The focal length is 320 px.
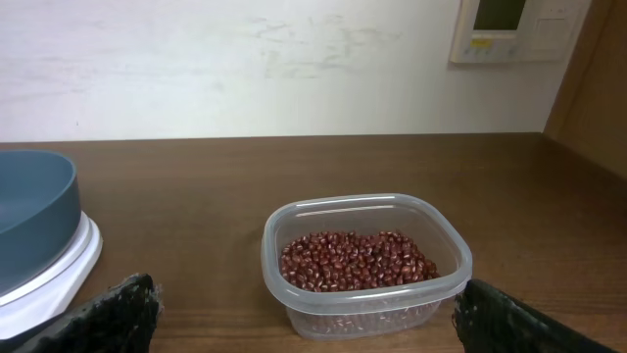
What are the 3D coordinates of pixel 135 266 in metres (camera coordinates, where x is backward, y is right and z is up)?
(-0.328, -0.181, -0.093)

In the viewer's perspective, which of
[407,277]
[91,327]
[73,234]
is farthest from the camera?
[73,234]

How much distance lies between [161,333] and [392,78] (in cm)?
52.9

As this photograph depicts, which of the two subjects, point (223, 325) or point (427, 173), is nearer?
point (223, 325)

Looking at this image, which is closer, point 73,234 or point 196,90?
point 73,234

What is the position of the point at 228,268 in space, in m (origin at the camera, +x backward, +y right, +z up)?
(-0.327, -0.084, -0.095)

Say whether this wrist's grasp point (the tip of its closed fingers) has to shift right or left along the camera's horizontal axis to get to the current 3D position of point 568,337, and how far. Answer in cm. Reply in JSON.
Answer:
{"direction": "right", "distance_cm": 5.0}

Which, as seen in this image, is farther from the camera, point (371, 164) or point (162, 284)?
point (371, 164)

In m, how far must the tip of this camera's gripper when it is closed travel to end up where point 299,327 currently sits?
0.182

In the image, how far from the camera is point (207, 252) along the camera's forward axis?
1.137 feet

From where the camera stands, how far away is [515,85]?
0.619m

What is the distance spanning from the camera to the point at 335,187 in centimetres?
46.6

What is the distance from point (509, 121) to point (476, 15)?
0.241 metres

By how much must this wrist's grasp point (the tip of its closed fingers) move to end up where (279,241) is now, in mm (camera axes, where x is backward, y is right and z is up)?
(-186, -27, -23)

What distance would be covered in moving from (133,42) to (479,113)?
25.64 inches

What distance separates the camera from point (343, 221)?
309mm

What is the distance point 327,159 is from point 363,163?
0.061m

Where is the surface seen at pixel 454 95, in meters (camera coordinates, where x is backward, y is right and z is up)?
(-0.617, 0.280, 0.157)

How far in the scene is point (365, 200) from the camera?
307 mm

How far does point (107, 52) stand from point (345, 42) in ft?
1.309

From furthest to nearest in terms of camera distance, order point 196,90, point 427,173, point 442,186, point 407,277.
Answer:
point 196,90 > point 427,173 > point 442,186 > point 407,277

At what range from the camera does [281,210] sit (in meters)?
0.288

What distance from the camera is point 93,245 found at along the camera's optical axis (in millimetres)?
318

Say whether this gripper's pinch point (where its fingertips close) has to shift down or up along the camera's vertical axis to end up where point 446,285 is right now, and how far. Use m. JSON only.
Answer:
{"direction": "down", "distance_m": 0.042}

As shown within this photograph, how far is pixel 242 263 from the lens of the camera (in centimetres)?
33.4

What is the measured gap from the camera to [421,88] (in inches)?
23.80

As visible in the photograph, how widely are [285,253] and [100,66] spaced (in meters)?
0.485
